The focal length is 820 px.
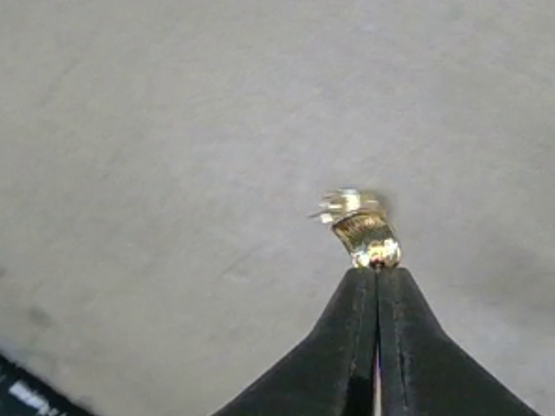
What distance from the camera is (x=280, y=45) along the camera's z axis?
0.679 feet

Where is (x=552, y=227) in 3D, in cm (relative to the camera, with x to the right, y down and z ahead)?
(6.5, 0.5, 18.7)

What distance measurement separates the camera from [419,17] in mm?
191

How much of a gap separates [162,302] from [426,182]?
0.09 m

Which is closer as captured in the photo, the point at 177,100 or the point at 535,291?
the point at 535,291

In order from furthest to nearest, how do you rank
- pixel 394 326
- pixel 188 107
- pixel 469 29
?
pixel 188 107
pixel 469 29
pixel 394 326

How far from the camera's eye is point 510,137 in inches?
7.35

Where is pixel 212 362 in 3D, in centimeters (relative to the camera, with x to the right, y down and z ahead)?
(-1.7, 4.3, 23.3)

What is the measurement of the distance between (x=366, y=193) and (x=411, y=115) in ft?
0.07

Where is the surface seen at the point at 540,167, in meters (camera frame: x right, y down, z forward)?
(0.062, -0.009, 0.185)

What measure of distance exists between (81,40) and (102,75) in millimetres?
11

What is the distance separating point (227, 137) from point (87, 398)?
9.4 cm

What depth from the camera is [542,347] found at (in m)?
0.19

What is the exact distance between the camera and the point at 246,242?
8.71 inches

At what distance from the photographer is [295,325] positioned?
0.721ft

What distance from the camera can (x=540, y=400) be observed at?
0.641 ft

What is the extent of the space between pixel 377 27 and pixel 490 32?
28 millimetres

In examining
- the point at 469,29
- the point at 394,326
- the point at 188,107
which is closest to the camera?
the point at 394,326

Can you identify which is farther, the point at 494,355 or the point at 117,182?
the point at 117,182

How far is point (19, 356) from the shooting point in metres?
0.26

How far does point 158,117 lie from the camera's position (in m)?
0.23

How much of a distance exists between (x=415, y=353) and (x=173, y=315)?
0.14 meters

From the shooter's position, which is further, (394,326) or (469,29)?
(469,29)
